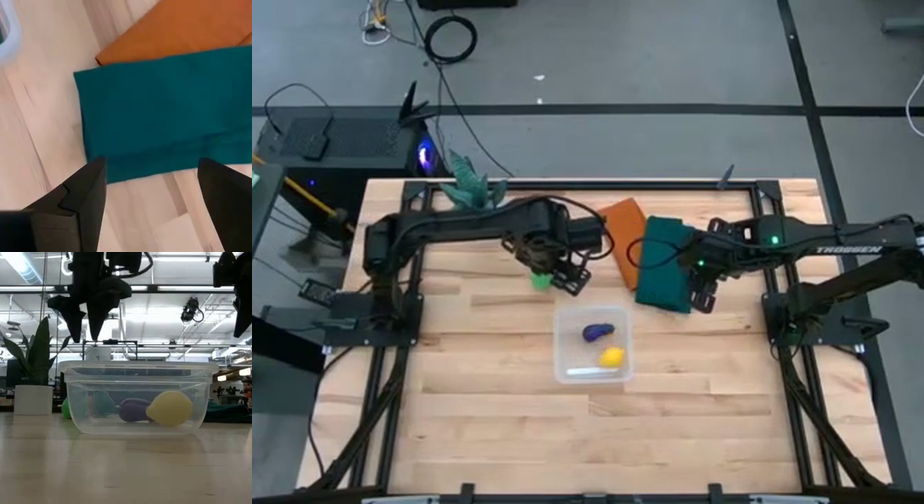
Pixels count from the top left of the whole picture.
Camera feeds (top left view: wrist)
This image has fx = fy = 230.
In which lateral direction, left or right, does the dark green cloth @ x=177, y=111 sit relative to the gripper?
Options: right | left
right
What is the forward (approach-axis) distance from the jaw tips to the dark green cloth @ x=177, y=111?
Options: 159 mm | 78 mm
159 mm
